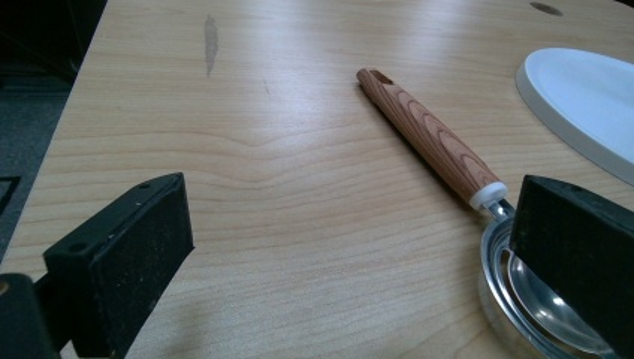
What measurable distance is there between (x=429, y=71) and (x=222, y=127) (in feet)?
0.584

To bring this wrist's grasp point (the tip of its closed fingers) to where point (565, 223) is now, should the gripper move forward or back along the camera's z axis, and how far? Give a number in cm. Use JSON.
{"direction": "back", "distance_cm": 3.5}

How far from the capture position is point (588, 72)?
29.2 cm

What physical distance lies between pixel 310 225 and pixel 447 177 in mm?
77

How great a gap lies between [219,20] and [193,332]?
0.237m

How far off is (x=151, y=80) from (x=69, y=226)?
104mm

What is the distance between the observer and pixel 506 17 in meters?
0.404

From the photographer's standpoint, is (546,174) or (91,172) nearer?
(91,172)

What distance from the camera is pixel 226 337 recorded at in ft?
0.351

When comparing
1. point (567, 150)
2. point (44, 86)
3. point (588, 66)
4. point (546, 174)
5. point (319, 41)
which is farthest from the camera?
point (44, 86)

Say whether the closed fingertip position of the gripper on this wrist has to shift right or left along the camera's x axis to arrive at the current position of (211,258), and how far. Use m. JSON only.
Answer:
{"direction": "left", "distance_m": 0.050}

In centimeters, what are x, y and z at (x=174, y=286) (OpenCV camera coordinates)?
(-5.1, 3.8, 11.5)

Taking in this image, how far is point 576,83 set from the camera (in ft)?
0.889

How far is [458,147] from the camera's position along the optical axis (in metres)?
0.167

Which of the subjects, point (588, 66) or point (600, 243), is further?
point (588, 66)

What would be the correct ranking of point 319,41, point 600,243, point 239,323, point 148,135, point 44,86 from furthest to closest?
point 44,86, point 319,41, point 148,135, point 239,323, point 600,243

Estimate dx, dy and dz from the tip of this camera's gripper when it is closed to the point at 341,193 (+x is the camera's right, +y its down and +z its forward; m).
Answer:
(0.002, -0.001, 0.044)

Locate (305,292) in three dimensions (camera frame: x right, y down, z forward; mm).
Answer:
(-4, 42, 122)

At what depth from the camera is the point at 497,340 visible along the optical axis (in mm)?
121

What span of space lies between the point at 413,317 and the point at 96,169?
147mm

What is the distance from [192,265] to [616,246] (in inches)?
4.87

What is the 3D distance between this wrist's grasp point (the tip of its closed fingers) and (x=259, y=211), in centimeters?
4.6

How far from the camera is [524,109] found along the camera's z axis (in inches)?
9.71

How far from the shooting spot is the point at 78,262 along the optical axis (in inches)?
2.09

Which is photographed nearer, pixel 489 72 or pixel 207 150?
pixel 207 150

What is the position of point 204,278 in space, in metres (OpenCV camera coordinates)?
(-0.042, 0.036, 0.119)

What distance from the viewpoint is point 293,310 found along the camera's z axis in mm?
116
